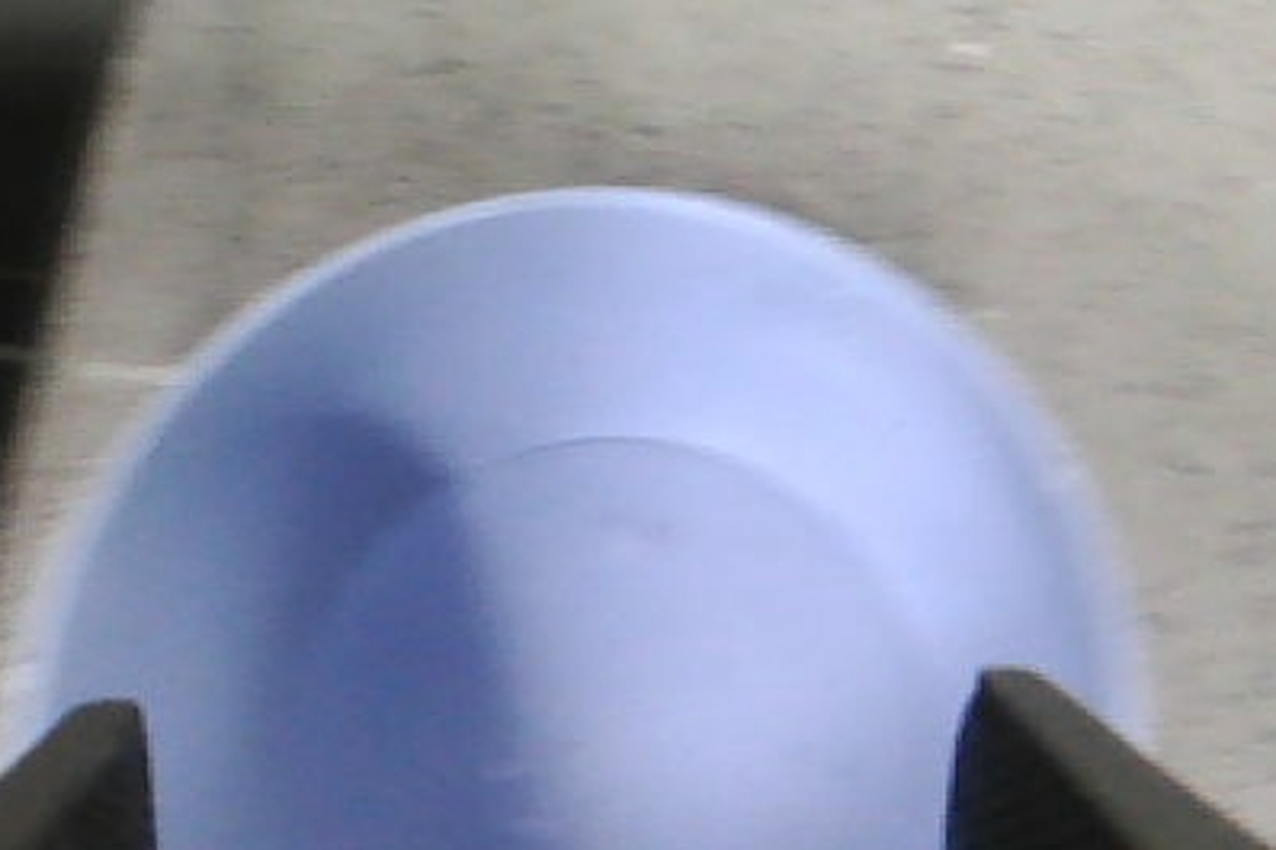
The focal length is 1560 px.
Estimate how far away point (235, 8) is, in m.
0.347
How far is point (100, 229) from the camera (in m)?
0.331
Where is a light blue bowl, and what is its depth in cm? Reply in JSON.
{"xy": [553, 582], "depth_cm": 27.7}
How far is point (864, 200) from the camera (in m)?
0.307
